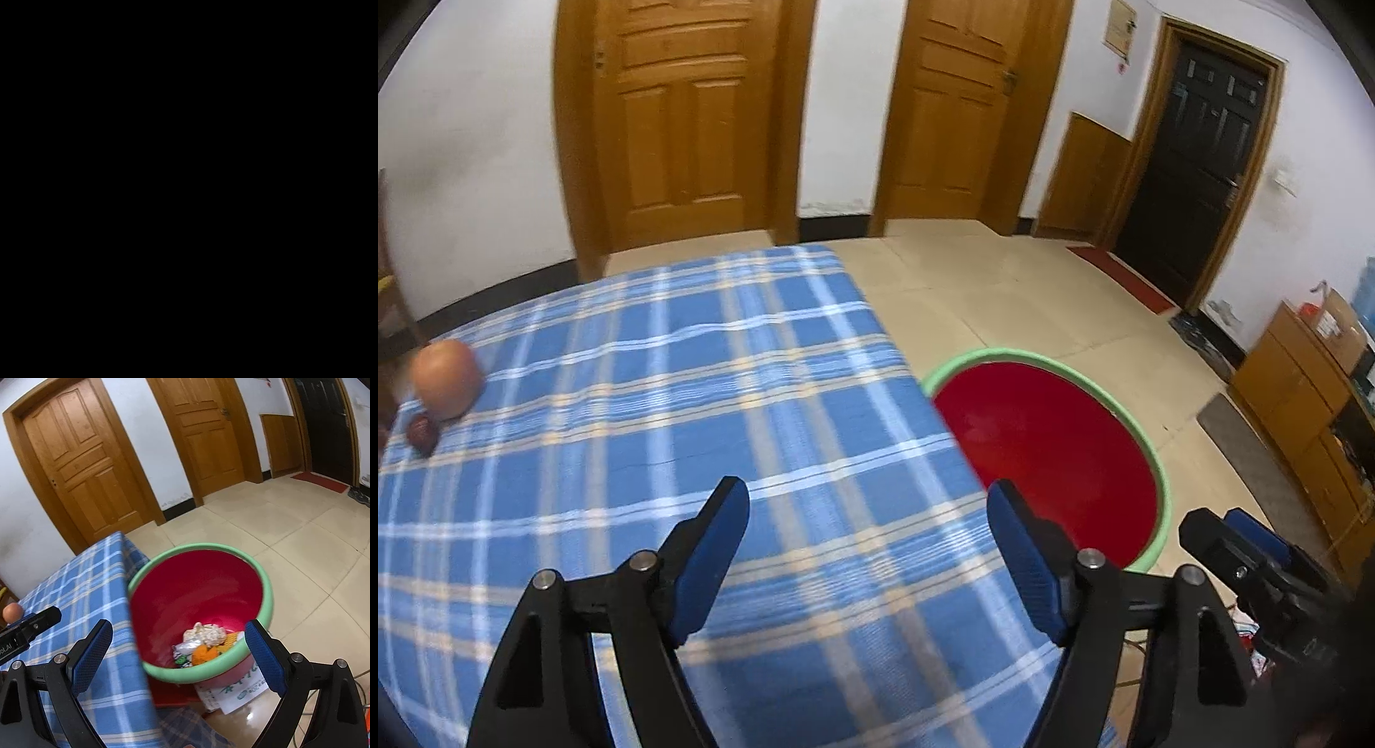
(1) Tell me how far into the scene the spot at [151, 477] sits, measured from the camera. In cm, please.
Solution: 143.3 centimeters
(2) The tiled floor at [312, 537] vs the bin at [265, 583]: is the first one farther from the camera? Write 1 for yes and 0 for no.
Solution: 1
(3) Find the depth of the spot at [289, 635]. In cm, please.
Solution: 59.6 centimeters
(4) what is distance of the spot at [323, 551] to the camera
In cm, please.
Solution: 84.4 centimeters
(5) What's the z-distance of the spot at [33, 584] from the camera, in cm?
Solution: 141.5 centimeters
